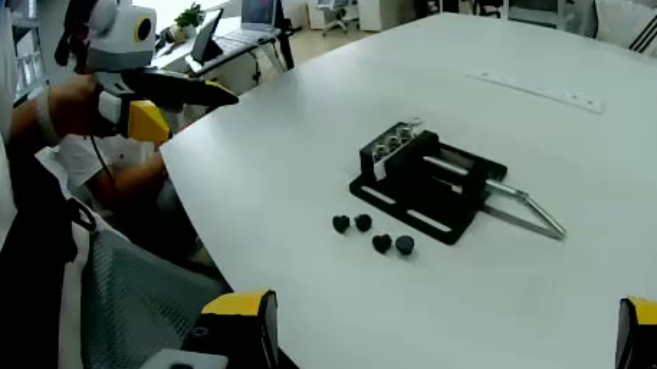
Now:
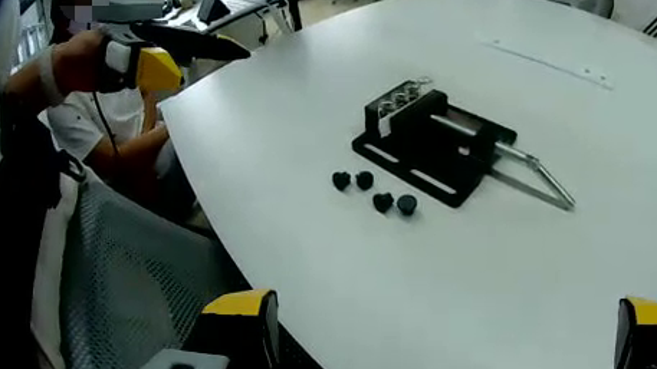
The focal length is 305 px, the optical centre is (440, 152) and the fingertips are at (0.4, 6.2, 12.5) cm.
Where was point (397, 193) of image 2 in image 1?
[395, 234]
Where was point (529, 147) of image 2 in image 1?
[518, 183]
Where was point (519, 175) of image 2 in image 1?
[511, 210]
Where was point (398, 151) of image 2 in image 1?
[394, 192]
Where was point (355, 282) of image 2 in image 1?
[359, 318]
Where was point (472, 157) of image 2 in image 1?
[464, 195]
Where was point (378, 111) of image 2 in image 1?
[373, 155]
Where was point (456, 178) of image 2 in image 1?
[450, 216]
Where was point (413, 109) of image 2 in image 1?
[406, 152]
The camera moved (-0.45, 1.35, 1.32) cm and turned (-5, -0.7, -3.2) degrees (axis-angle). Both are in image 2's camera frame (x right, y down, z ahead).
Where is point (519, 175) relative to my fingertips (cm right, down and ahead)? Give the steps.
In image 1: (511, 210)
Lens distortion: too large to triangulate
Estimated depth ~ 30.6 cm
Right of the camera ~ 8.2 cm
Down from the camera ~ 2.4 cm
From the fingertips = (right, down, depth) - fingertips = (8.2, 2.4, 30.6) - (0.4, 6.2, 12.5) = (7.8, -3.8, 18.1) cm
Between the fingers? no
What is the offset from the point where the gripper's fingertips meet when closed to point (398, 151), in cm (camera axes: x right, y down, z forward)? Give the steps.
In image 1: (394, 192)
Lens distortion: small
Without the rotation = (394, 192) rotated by (5, 0.7, 3.2) degrees = (397, 163)
Parallax in y = 163 - 151 = 12 px
Pixels from centre = 163 - 152 = 11 px
Depth = (focal length * move down - pixels from centre * move ahead) / parallax = (305 * 1.35 - 11 * 1.32) / 12 = (411.75 - 14.52) / 12 = 397.23 / 12 = 33.1 cm
Right of the camera = (x - centre x) * depth / focal length = (398 - 440) * 33.1 / 305 = -4.6 cm
Down from the camera = (y - centre y) * depth / focal length = (151 - 152) * 33.1 / 305 = -0.1 cm
From the fingertips = (right, down, depth) - fingertips = (-4.6, -0.1, 33.1) - (0.4, 6.2, 12.5) = (-5.0, -6.3, 20.6) cm
Between the fingers? no
